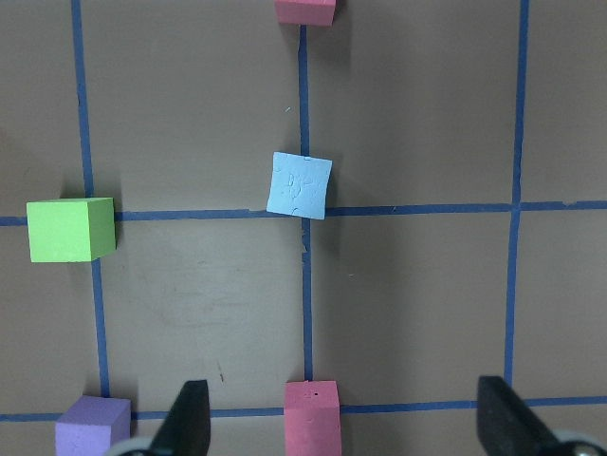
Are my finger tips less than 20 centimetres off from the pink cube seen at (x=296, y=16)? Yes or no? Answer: no
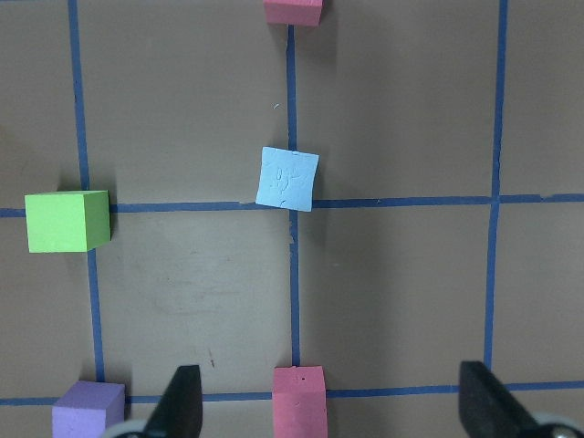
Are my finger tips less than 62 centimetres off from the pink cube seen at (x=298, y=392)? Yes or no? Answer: yes
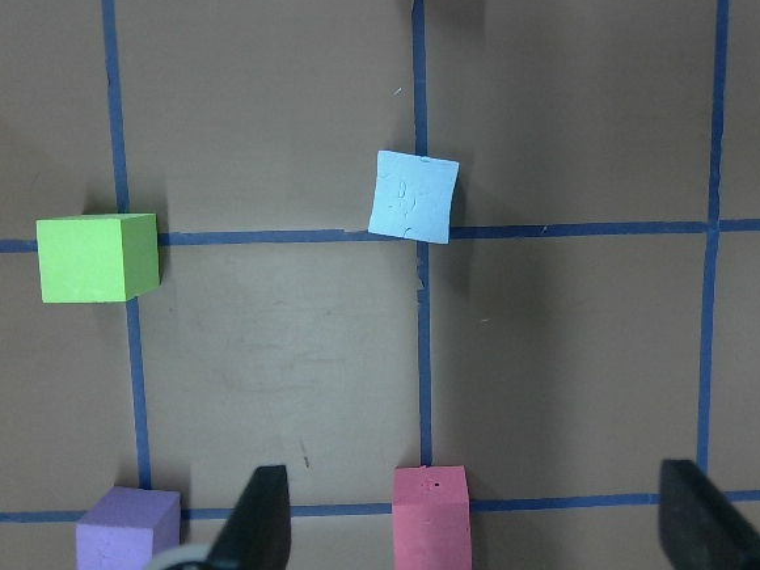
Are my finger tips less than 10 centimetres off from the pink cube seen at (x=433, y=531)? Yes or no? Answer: no
